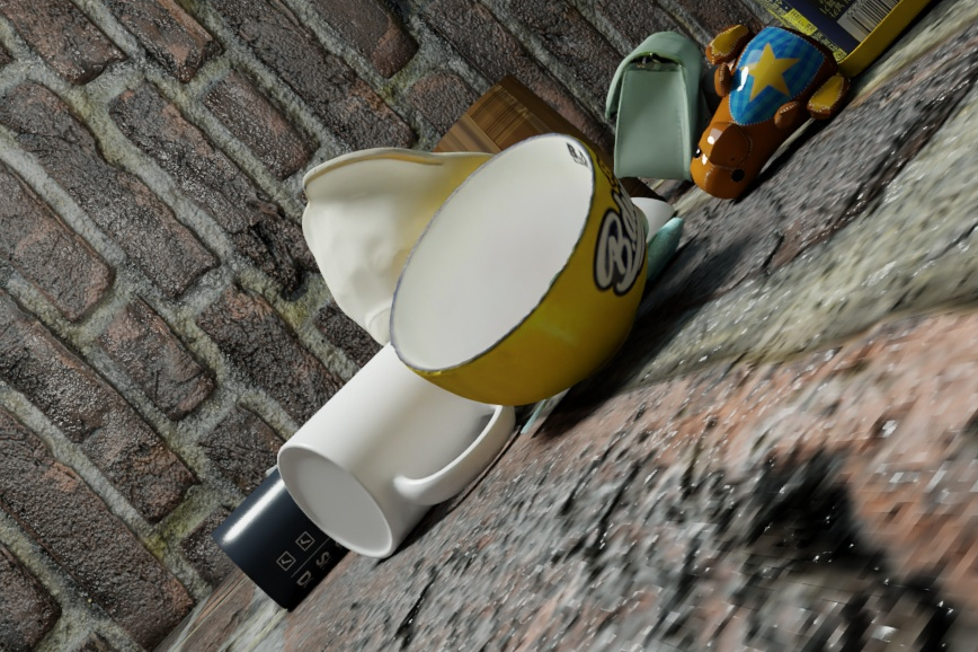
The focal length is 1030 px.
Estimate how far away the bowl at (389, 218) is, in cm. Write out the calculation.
Endpoints: (489, 152), (379, 345)
True size ~ 12.0 cm
Size in pixels = sqrt((489 - 379)**2 + (345 - 152)**2) = 222 px
Distance = focal length * true size / size in pixels = 1030 * 12.0 / 222 = 55.7 cm
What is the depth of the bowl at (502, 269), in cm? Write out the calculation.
Endpoints: (526, 138), (524, 405)
True size ~ 11.3 cm
Size in pixels = sqrt((526 - 524)**2 + (405 - 138)**2) = 267 px
Distance = focal length * true size / size in pixels = 1030 * 11.3 / 267 = 43.6 cm
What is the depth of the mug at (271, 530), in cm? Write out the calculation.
Endpoints: (240, 504), (320, 581)
True size ~ 7.6 cm
Size in pixels = sqrt((320 - 240)**2 + (581 - 504)**2) = 111 px
Distance = focal length * true size / size in pixels = 1030 * 7.6 / 111 = 70.5 cm
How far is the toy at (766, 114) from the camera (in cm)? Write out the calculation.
Endpoints: (739, 24), (739, 198)
True size ~ 8.8 cm
Size in pixels = 198 - 24 = 174 px
Distance = focal length * true size / size in pixels = 1030 * 8.8 / 174 = 52.1 cm
